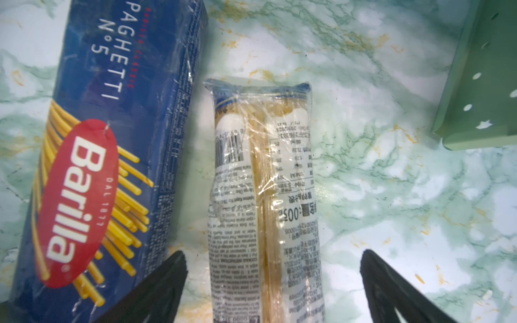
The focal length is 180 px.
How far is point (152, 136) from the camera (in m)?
0.109
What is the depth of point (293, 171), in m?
0.124
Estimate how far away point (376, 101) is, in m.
0.170
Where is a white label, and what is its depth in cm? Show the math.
Location: (232, 211)
Endpoints: (208, 220), (256, 217)
Span in pixels = sqrt((256 - 208)^2 + (220 - 217)^2) = 48 px
Actual span: about 3.2 cm
Depth = focal length * actual span / span in pixels = 180 * 3.2 / 48 = 12.0 cm
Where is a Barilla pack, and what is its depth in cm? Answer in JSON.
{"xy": [95, 231], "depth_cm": 10.1}
